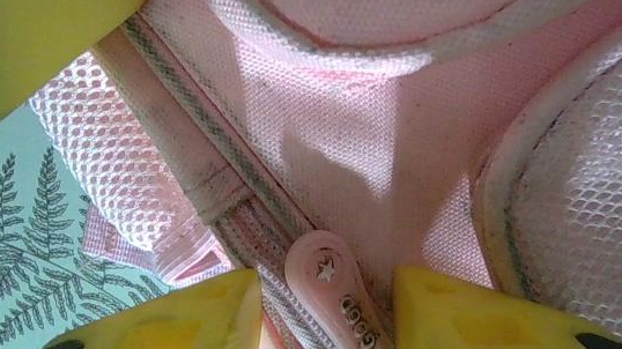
Distance from the end of the fingers to the zip slider, please. Report lengths in cm.
-> 1.0 centimetres
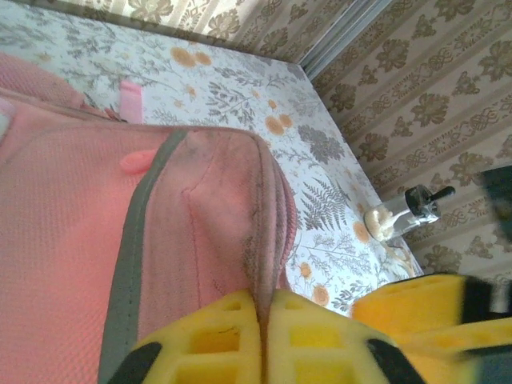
Distance from the end of the fingers to the pink strap located at [130, 108], please.
A) 123.6 centimetres B) 52.3 centimetres C) 34.0 centimetres D) 80.4 centimetres
-> C) 34.0 centimetres
